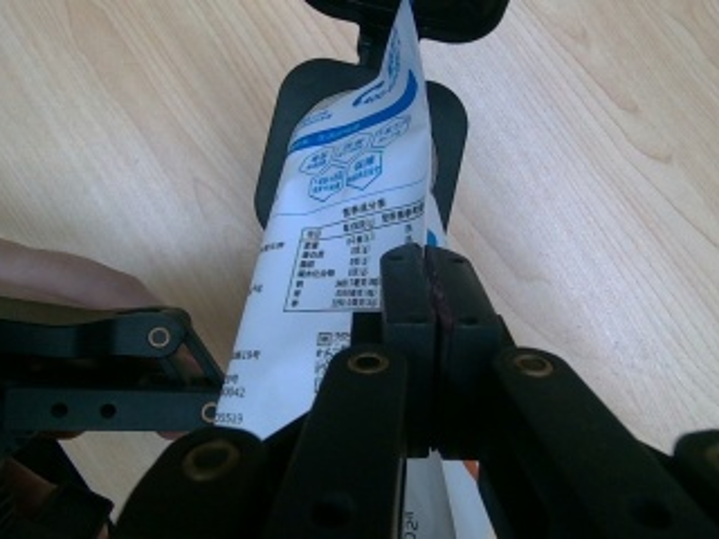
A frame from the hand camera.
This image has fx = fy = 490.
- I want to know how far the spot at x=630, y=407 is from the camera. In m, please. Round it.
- about 0.26 m
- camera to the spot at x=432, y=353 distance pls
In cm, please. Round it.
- about 8 cm
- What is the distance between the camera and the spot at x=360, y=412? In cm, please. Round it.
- about 6 cm
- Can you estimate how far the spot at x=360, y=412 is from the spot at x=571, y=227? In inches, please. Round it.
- about 9 in
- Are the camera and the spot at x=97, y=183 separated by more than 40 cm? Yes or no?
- no
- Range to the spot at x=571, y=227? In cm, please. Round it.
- about 26 cm
